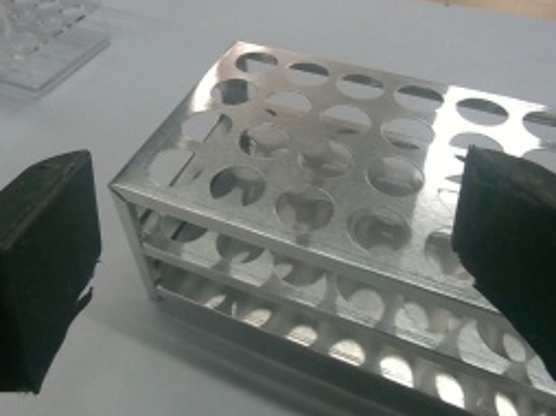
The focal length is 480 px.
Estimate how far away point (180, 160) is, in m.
0.169
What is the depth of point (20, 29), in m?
0.323
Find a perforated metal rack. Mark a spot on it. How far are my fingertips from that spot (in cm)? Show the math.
Where the fingertips would meet: at (280, 209), depth ≈ 11.2 cm
Perforated metal rack: at (285, 189), depth ≈ 15.7 cm
Ahead = object depth - fingertip depth = 15.7 - 11.2 = 4.5 cm
Right of the fingertips ≈ 0.5 cm
Down from the fingertips ≈ -0.4 cm
Distance = sqrt(ahead^2 + right^2 + down^2) = sqrt(4.5^2 + 0.5^2 + (-0.4)^2) = 4.5 cm
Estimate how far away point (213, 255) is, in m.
0.177
